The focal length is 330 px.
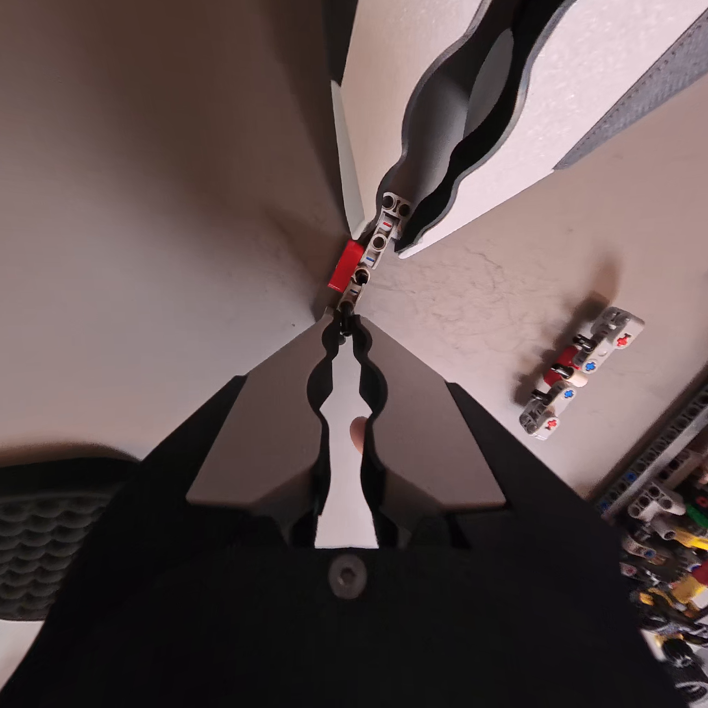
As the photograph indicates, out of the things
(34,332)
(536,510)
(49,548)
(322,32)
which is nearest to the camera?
(536,510)

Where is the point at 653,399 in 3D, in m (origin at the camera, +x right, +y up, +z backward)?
(0.163, -0.024, -0.181)

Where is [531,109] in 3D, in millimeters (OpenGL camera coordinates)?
(45, 61, -81)

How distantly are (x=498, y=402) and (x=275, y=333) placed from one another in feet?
0.417

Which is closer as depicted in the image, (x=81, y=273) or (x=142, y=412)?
(x=81, y=273)

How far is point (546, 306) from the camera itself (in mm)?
160

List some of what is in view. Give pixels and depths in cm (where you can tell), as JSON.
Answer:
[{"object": "small black pin", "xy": [345, 325]}, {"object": "larger partly built model", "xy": [677, 548], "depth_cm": 19.5}]

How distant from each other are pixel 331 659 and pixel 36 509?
9.55 inches

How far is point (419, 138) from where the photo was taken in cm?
13.2

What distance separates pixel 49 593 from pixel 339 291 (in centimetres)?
28.9

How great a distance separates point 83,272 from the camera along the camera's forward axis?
0.156 meters

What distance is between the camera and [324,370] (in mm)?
102

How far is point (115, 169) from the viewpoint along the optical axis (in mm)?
138

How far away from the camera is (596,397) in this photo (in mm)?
181

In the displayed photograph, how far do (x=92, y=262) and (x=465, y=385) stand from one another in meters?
0.197

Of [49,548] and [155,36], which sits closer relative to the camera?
[155,36]

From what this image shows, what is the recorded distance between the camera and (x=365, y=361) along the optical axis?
0.104 m

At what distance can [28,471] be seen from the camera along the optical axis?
198 mm
